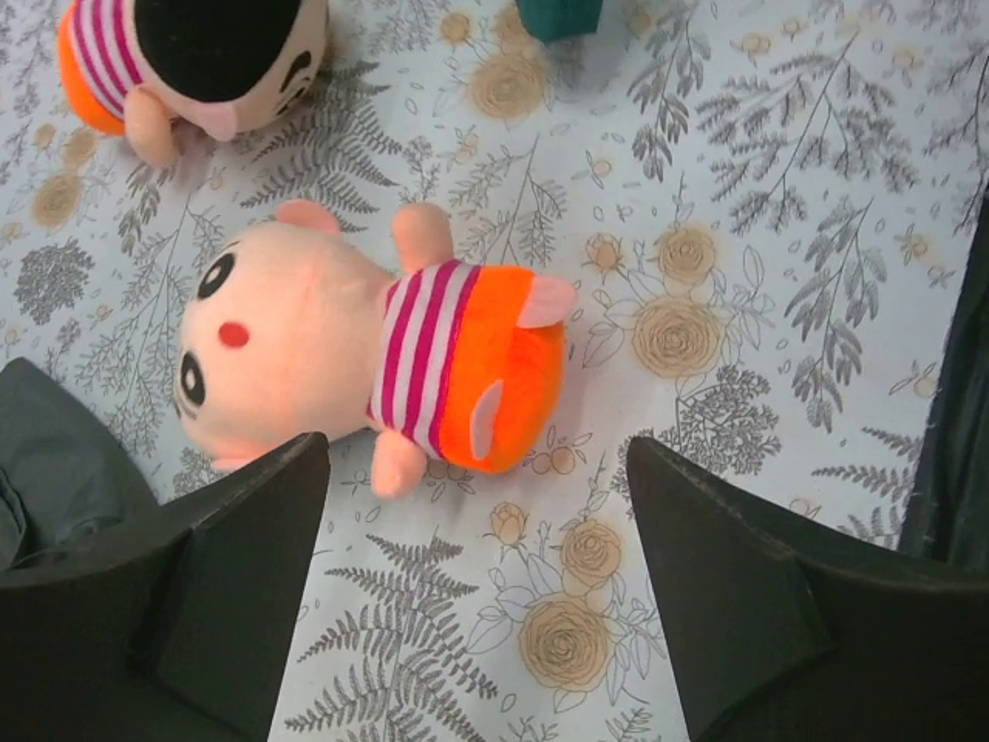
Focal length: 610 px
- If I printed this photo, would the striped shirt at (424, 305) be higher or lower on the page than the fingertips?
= higher
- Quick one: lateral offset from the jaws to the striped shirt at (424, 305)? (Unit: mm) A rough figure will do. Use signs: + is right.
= -22
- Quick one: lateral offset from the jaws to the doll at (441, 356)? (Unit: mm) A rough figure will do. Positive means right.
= -15
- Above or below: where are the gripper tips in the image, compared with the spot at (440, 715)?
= above
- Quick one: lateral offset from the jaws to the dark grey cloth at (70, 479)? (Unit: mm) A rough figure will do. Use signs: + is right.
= -232
